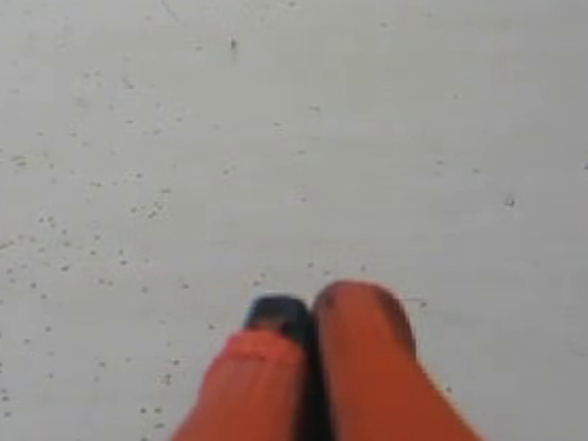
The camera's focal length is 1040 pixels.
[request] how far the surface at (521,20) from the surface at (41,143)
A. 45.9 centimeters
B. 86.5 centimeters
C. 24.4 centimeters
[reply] C. 24.4 centimeters
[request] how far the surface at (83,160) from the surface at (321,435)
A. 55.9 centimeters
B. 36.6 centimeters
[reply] B. 36.6 centimeters
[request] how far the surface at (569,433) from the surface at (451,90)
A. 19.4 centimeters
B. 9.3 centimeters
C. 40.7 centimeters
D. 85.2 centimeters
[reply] A. 19.4 centimeters
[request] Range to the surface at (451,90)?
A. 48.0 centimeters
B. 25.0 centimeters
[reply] A. 48.0 centimeters
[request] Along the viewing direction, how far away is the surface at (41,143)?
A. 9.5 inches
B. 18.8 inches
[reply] B. 18.8 inches
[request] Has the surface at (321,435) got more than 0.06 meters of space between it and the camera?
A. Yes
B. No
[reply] A. Yes
